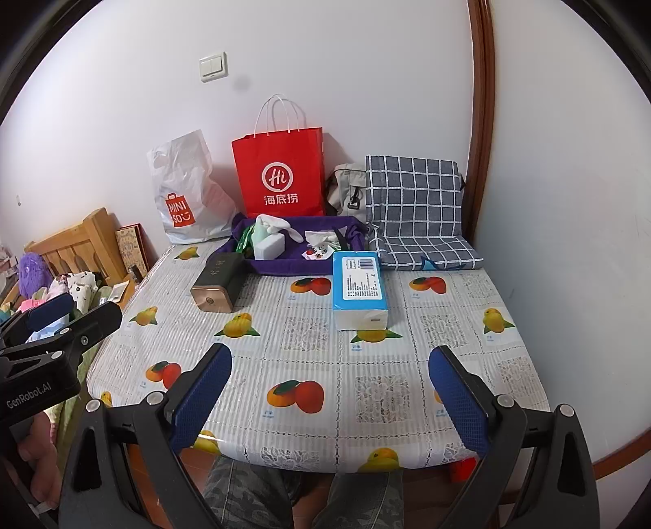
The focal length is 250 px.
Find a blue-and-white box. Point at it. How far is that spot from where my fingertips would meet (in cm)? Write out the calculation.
Where the fingertips would meet: at (332, 345), depth ≈ 12.9 cm
Blue-and-white box: at (360, 307), depth ≈ 38.9 cm
Ahead = object depth - fingertip depth = 38.9 - 12.9 = 26.0 cm
Right of the fingertips ≈ 4.6 cm
Down from the fingertips ≈ 1.2 cm
Total distance = √(ahead² + right² + down²) = √(26.0² + 4.6² + 1.2²) = 26.4 cm
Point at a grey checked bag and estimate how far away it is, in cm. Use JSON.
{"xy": [412, 195], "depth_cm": 59.0}
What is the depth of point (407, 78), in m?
0.529
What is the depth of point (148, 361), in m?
0.363
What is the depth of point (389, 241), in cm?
60.0
